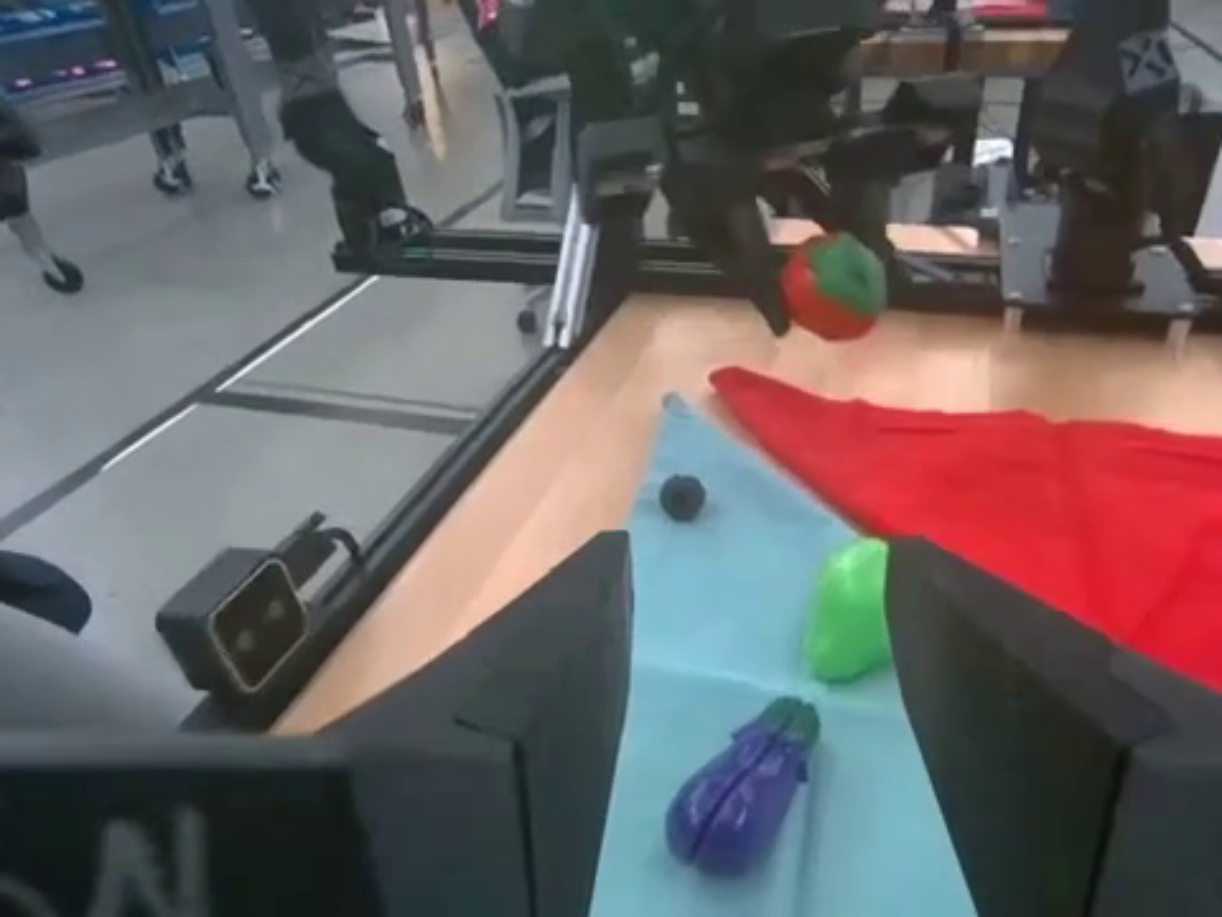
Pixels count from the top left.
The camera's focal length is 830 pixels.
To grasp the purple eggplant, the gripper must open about 3 cm.
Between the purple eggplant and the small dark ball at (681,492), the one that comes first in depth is the purple eggplant.
